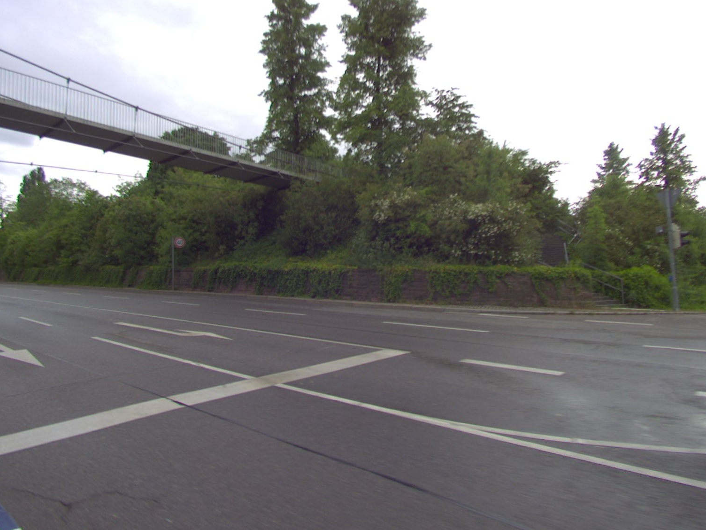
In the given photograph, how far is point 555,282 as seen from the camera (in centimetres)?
1634

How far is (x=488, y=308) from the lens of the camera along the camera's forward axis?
51.4ft

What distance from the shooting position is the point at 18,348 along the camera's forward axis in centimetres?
885

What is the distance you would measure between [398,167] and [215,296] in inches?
458

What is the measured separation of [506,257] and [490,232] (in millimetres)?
1480

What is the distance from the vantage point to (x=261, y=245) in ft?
88.6

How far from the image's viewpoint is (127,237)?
3047 cm

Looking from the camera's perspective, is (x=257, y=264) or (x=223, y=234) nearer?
(x=257, y=264)

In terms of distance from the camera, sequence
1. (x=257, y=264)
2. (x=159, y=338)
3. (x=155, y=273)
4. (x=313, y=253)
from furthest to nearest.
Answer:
1. (x=155, y=273)
2. (x=257, y=264)
3. (x=313, y=253)
4. (x=159, y=338)

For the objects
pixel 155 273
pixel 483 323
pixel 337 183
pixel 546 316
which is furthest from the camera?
pixel 155 273

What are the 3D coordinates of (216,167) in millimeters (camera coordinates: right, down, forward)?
(-6792, -4735, 23119)

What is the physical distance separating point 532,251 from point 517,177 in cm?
882

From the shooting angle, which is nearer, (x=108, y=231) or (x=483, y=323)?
(x=483, y=323)

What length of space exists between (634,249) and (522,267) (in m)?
8.87

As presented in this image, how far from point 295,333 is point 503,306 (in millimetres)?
8221

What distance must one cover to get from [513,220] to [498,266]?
1907 millimetres

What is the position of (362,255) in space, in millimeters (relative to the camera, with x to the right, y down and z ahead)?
(409, -390, 19834)

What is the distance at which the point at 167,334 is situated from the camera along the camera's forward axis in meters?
10.8

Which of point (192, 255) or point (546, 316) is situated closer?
point (546, 316)

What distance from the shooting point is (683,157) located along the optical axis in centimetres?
3999

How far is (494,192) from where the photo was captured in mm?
18907

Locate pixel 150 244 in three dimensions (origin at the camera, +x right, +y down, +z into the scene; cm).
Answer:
(-1371, -139, 3149)

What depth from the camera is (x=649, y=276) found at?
62.5 feet
